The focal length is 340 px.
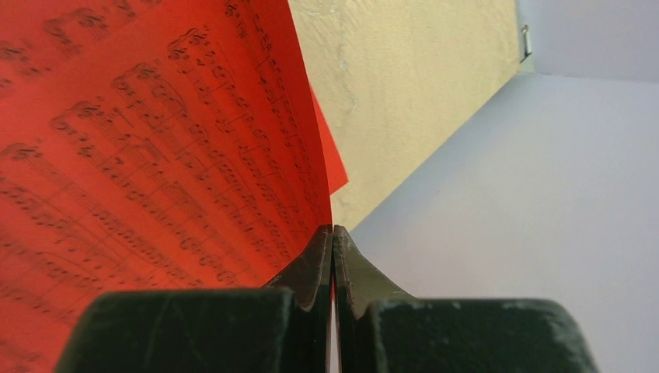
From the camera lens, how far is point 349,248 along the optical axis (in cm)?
11.1

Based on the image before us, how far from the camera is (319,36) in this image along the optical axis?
24.7 cm

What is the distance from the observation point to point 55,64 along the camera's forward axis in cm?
16.9

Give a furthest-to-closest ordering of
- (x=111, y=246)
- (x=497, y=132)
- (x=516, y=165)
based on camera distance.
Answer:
(x=497, y=132) → (x=516, y=165) → (x=111, y=246)

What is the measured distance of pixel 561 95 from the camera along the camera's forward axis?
1.259ft

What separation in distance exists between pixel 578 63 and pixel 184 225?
1.466ft

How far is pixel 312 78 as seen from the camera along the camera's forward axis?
0.256 metres

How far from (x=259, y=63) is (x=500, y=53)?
0.954 feet

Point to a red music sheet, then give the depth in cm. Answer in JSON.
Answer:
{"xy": [155, 155], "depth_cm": 20.6}

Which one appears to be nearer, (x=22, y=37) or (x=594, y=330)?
(x=22, y=37)

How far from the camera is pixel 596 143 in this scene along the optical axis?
1.043 ft

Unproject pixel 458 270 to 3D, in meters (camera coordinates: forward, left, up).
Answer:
(0.287, -0.105, -0.068)

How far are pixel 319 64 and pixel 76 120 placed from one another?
15.9cm

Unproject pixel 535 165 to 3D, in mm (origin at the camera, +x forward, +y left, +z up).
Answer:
(329, -196, 26)

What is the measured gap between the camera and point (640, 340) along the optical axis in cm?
20.6

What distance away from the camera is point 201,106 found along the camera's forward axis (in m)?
0.210

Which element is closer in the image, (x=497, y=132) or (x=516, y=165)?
(x=516, y=165)

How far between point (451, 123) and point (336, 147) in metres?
0.151
